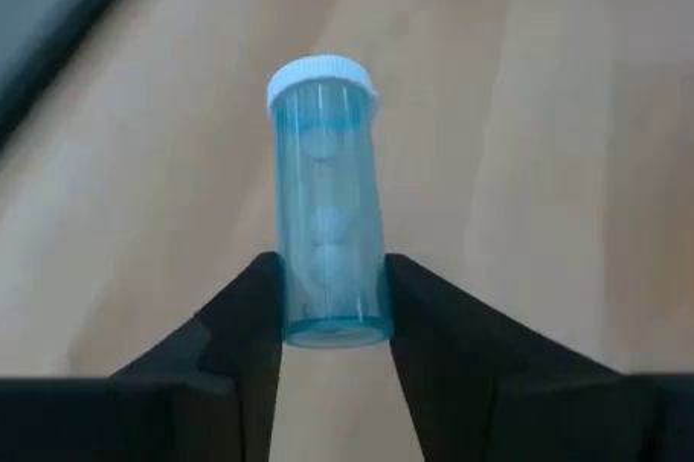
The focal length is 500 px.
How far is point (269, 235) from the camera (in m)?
0.21
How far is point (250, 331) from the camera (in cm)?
7.1
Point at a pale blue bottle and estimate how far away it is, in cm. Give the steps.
Position in the image: (327, 203)
Edge pixels: (276, 205), (377, 198)
Span in the image = √((377 - 276)² + (205 - 198)²) = 101 px
Actual span ≈ 2.1 cm
Depth = focal length × actual span / span in the image = 500 × 2.1 / 101 = 10.4 cm
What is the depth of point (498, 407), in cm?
5.9
